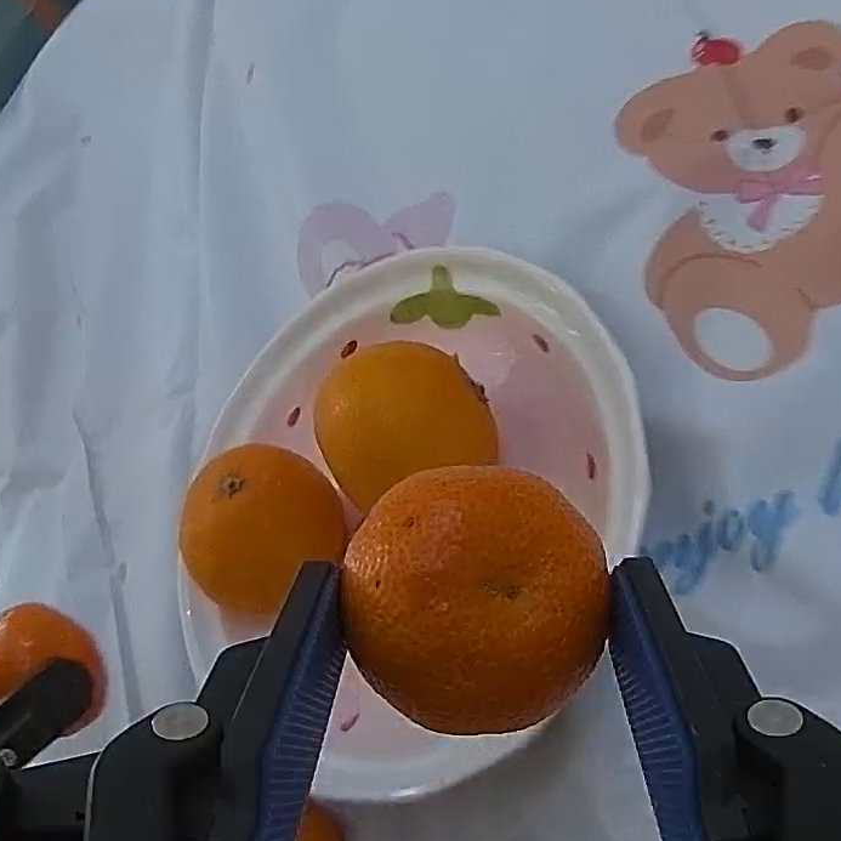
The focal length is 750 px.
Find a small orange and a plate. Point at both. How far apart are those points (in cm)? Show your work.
Small orange: pixel (477, 577), depth ≈ 11.0 cm
Plate: pixel (523, 335), depth ≈ 25.8 cm
Gap across the image ≈ 4.9 cm
Depth gap = 25.8 − 11.0 = 14.8 cm
Straight-line distance = √(gap across the image² + depth gap²) = √(4.9² + 14.8²) = 15.6 cm
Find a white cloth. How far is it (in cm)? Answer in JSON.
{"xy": [462, 17], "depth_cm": 34.7}
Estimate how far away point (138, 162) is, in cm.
45.1
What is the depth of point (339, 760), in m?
0.223
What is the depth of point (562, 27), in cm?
30.6
